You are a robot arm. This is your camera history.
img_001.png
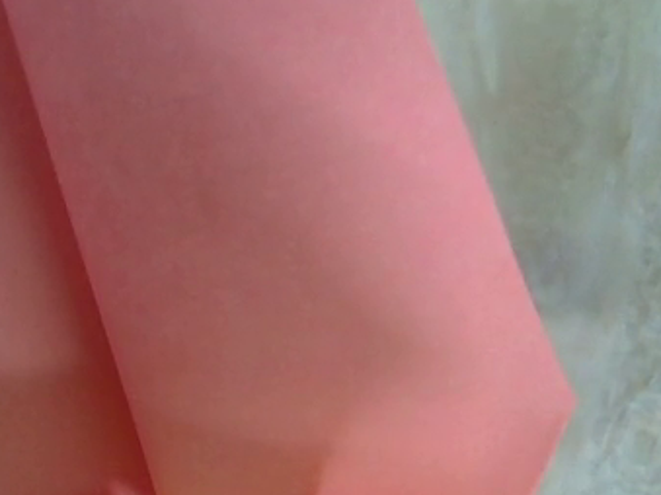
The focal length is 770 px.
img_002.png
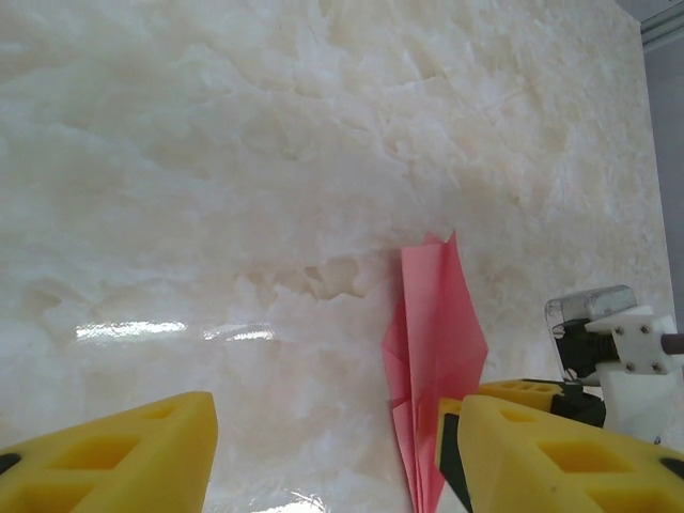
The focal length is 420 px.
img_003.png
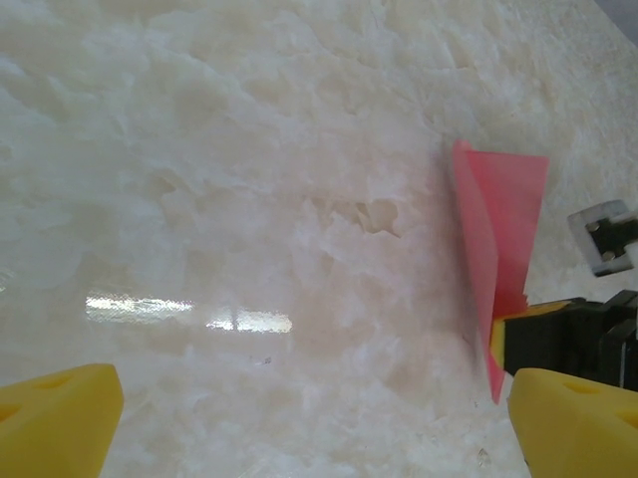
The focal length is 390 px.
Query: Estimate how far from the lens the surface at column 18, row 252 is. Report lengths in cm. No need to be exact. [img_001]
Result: 7 cm
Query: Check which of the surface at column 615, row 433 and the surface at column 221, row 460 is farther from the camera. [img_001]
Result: The surface at column 615, row 433
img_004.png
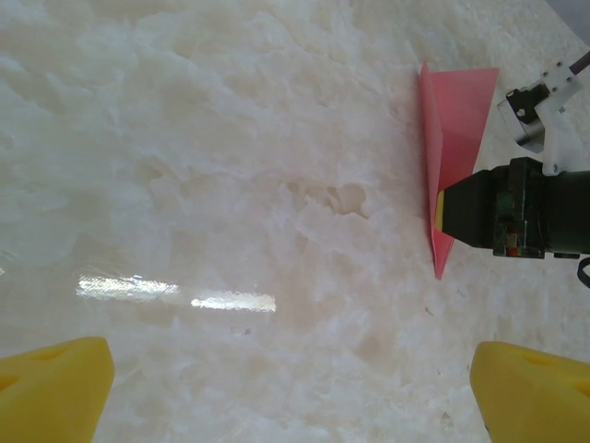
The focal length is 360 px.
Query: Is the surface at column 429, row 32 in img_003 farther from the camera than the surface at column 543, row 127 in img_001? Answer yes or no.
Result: Yes
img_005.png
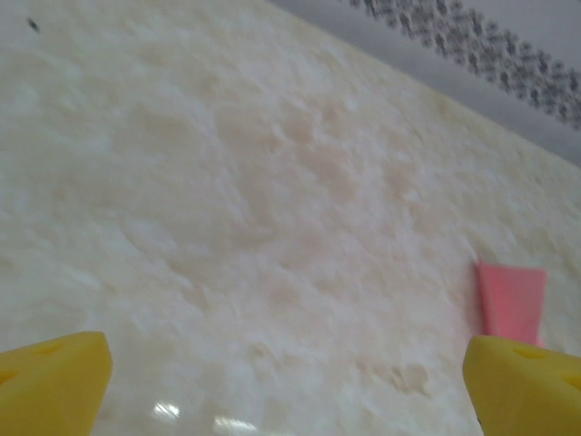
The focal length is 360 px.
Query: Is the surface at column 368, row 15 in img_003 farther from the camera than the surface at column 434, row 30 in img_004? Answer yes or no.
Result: No
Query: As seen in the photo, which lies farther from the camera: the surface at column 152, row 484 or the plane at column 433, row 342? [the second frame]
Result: The plane at column 433, row 342
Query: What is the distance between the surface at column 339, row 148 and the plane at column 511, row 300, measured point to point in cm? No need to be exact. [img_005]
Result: 25 cm
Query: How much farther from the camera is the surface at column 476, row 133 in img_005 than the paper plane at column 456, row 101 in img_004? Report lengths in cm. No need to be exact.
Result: 21 cm
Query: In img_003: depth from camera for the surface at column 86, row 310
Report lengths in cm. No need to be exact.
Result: 18 cm
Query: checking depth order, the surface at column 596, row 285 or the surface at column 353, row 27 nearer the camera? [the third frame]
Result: The surface at column 353, row 27
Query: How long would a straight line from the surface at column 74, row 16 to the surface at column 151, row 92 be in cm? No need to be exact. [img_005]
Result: 11 cm
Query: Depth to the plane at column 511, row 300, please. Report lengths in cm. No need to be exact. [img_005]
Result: 38 cm
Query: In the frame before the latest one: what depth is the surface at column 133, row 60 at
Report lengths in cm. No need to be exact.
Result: 21 cm
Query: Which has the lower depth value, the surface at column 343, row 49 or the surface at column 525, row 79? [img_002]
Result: The surface at column 343, row 49
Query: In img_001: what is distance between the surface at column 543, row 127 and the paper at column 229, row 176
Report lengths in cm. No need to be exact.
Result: 11 cm
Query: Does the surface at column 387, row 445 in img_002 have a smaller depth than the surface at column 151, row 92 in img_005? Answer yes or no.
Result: Yes
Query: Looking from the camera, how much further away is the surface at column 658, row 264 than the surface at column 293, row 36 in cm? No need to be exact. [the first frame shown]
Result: 18 cm
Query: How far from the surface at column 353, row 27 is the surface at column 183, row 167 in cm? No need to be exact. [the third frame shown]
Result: 18 cm
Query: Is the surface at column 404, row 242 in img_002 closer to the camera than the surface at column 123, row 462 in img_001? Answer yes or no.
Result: No
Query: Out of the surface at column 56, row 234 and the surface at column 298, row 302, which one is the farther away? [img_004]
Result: The surface at column 298, row 302
